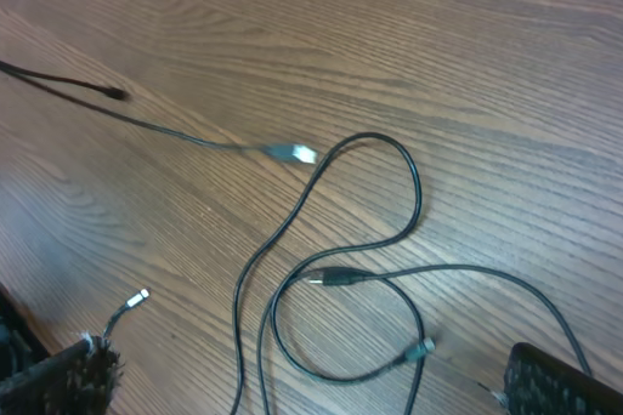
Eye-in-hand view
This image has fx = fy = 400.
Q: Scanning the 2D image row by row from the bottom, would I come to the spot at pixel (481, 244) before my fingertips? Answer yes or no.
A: no
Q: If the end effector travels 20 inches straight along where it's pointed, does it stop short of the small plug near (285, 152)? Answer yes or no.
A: no
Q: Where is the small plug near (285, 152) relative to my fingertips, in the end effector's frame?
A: 3.3 centimeters left; 3.7 centimeters down; 32.3 centimeters forward
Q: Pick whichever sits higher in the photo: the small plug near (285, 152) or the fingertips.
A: the small plug near (285, 152)
